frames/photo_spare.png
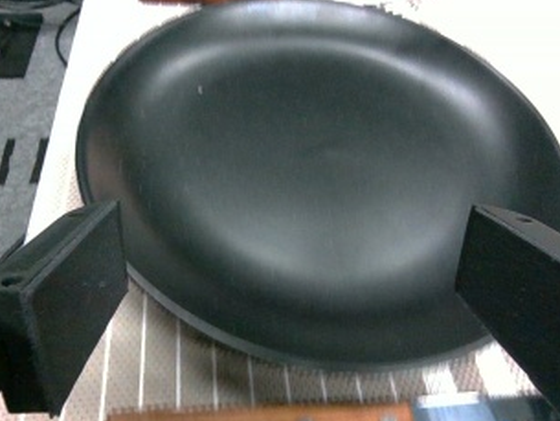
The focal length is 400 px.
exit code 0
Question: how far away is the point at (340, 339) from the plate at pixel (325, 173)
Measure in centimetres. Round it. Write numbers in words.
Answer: Eight centimetres.

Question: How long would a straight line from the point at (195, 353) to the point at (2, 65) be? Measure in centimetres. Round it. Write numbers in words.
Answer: One hundred thirty-two centimetres.

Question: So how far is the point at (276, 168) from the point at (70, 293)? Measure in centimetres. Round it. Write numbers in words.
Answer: Thirteen centimetres.

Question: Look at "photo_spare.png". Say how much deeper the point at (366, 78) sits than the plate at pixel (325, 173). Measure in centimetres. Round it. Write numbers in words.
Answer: Four centimetres.

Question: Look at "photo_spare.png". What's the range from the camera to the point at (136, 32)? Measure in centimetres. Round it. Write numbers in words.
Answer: Twenty-five centimetres.

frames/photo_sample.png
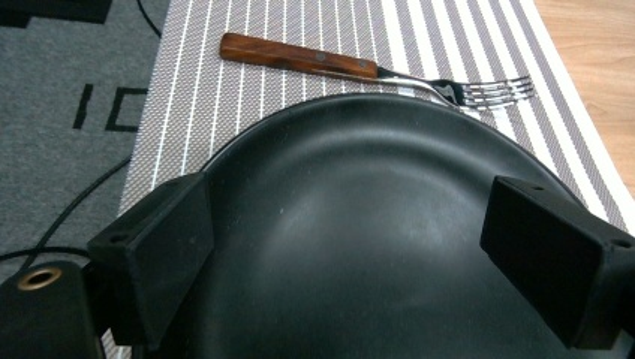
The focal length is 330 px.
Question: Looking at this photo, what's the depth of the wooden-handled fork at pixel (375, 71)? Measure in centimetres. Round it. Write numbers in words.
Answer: Twenty-one centimetres.

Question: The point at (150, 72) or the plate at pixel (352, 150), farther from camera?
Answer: The point at (150, 72).

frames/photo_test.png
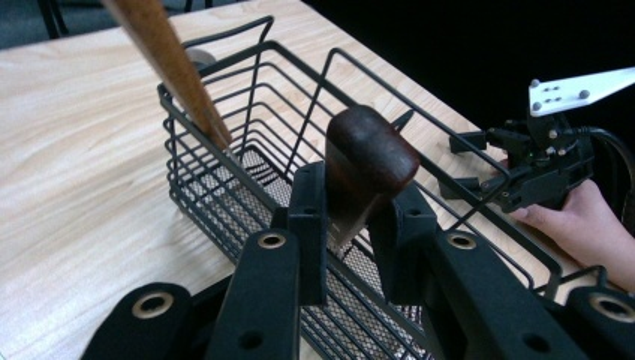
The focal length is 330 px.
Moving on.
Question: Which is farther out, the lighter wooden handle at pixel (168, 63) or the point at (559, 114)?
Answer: The point at (559, 114).

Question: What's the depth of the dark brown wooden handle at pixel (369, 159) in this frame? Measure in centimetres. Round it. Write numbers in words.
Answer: Seven centimetres.

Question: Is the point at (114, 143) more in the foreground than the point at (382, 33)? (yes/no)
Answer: Yes.

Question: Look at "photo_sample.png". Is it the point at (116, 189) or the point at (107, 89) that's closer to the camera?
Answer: The point at (116, 189).

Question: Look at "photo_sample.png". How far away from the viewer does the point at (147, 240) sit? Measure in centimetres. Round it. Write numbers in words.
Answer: Seven centimetres.

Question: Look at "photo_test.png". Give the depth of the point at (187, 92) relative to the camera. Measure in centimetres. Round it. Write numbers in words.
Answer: Twelve centimetres.

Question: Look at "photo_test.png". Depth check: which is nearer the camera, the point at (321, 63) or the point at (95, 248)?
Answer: The point at (95, 248).

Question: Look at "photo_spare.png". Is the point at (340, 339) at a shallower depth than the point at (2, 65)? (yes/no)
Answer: Yes.

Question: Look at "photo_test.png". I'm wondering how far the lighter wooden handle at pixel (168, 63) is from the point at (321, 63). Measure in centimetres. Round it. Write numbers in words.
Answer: Thirty-six centimetres.

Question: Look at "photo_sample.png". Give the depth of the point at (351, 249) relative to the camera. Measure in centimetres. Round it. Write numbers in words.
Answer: Sixteen centimetres.

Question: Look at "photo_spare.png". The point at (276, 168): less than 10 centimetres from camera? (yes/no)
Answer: No.

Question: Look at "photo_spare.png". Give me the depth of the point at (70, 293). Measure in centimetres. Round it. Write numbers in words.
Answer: Seven centimetres.

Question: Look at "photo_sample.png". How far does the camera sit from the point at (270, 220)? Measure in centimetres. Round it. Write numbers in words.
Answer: Fifteen centimetres.

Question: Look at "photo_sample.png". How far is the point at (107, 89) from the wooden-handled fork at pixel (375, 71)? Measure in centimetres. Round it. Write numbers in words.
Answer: Ninety-four centimetres.

